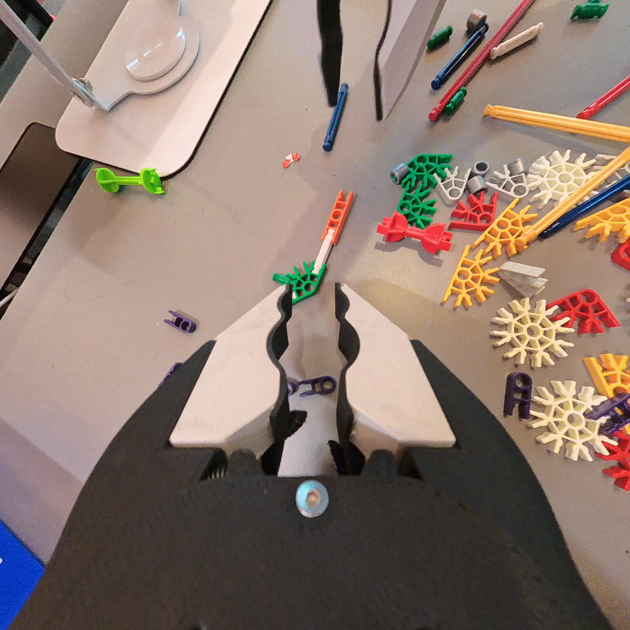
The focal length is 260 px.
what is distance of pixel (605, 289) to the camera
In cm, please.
14.6
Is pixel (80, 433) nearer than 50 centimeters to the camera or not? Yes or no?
Yes.
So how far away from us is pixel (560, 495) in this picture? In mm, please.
133
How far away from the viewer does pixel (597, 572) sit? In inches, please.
4.9
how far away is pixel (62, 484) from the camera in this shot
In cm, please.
19.1
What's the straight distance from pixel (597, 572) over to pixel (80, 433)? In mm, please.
317
